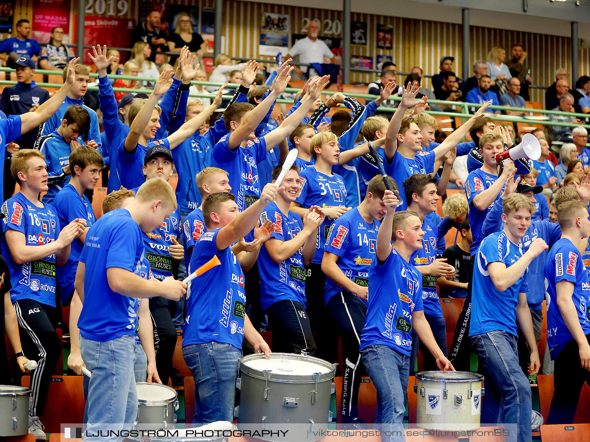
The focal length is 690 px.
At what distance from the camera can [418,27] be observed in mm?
16590

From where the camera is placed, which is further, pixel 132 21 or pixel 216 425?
pixel 132 21

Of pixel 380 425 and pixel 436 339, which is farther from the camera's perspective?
pixel 436 339

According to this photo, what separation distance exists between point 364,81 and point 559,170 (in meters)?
7.16

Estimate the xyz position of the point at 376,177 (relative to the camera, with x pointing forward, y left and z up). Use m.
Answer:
(5.37, -0.63, 0.34)

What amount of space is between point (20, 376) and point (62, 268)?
83 cm

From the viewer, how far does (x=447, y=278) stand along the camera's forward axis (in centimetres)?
626

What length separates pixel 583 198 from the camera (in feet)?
20.7

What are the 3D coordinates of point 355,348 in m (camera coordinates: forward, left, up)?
(4.93, -0.43, -0.91)

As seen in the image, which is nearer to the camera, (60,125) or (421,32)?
(60,125)

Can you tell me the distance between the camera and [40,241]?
4.92 m

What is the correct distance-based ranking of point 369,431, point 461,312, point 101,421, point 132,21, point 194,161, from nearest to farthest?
point 101,421 → point 369,431 → point 461,312 → point 194,161 → point 132,21

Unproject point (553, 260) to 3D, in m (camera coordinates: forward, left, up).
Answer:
(5.29, -1.97, -0.30)

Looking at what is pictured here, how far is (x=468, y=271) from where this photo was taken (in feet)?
21.0

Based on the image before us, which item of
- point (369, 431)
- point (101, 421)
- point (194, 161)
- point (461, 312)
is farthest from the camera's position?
point (194, 161)

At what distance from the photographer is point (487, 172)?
6.46 meters

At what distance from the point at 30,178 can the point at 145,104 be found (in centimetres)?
120

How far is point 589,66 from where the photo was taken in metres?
17.7

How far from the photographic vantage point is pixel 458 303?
6.36 m

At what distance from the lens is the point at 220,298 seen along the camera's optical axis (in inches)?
166

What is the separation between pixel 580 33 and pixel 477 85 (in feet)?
18.8

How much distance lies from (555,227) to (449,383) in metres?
2.71

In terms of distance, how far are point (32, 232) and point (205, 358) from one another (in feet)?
5.62
